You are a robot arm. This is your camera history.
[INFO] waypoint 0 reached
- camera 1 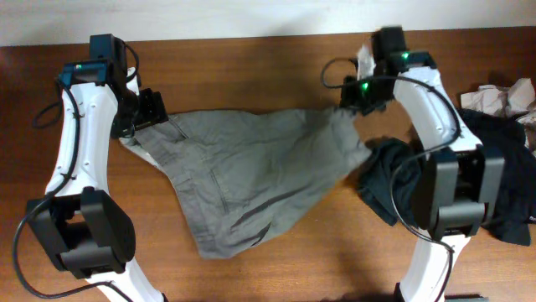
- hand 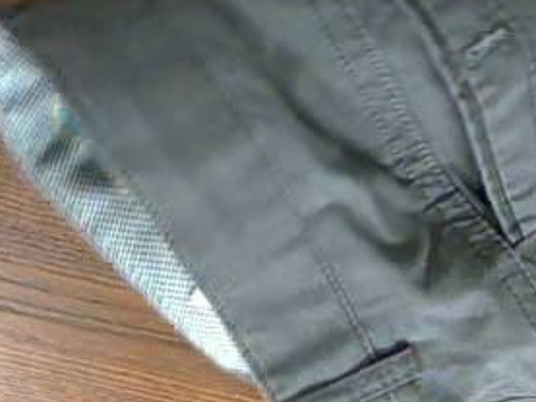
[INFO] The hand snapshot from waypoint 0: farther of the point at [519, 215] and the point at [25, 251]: The point at [25, 251].
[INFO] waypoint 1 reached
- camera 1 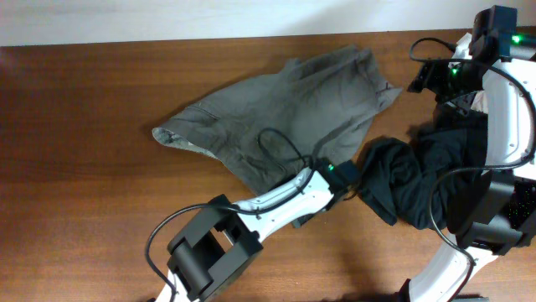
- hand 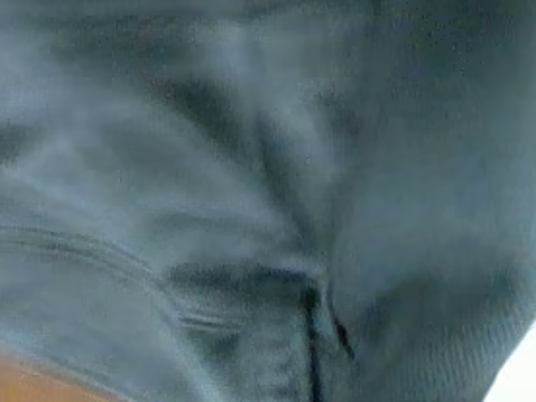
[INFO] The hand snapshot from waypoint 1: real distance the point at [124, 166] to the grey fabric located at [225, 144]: 2.8 cm.
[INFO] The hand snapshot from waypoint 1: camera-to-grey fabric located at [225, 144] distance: 12.1 cm.
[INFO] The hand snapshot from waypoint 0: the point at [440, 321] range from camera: 20.7 cm.
